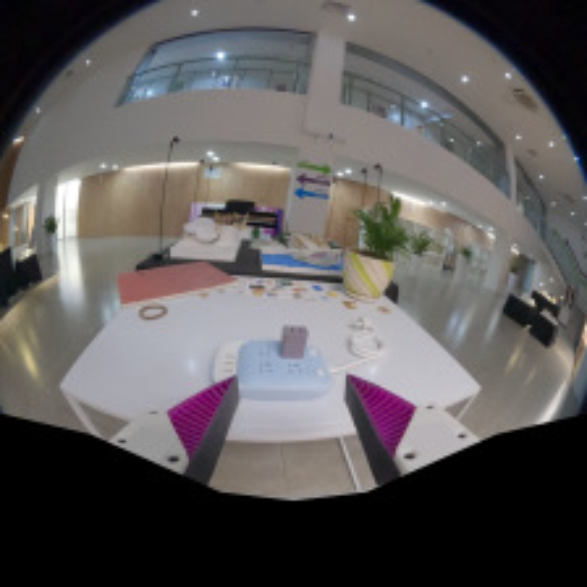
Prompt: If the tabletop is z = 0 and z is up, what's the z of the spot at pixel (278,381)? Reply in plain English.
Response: The spot at pixel (278,381) is 0.035 meters above the tabletop.

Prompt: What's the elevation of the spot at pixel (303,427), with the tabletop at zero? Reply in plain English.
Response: Relative to the tabletop, the height of the spot at pixel (303,427) is 0.000 meters.

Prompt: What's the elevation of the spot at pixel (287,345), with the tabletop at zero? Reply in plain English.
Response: Relative to the tabletop, the height of the spot at pixel (287,345) is 0.063 meters.

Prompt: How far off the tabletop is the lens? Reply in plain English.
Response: The camera is 0.259 meters above the tabletop.

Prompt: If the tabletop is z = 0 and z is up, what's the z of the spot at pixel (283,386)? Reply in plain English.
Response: Relative to the tabletop, the height of the spot at pixel (283,386) is 0.032 meters.

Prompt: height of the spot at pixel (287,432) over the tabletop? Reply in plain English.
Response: The spot at pixel (287,432) is 0.000 meters above the tabletop.

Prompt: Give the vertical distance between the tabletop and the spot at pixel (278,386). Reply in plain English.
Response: Relative to the tabletop, the height of the spot at pixel (278,386) is 0.032 meters.

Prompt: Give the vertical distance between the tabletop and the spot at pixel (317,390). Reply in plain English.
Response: The spot at pixel (317,390) is 0.023 meters above the tabletop.

